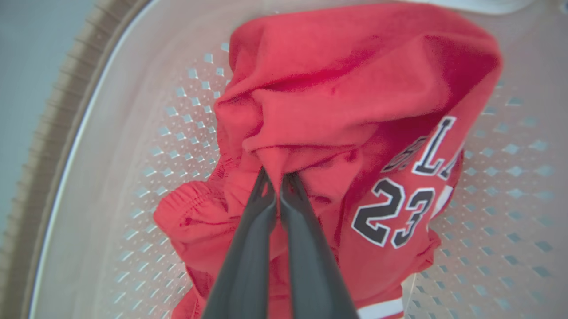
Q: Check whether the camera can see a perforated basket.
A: Yes.
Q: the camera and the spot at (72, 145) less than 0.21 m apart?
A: Yes.
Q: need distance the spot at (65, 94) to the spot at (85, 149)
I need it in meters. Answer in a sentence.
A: Measured in 3D, the distance from the spot at (65, 94) to the spot at (85, 149) is 0.025 m.
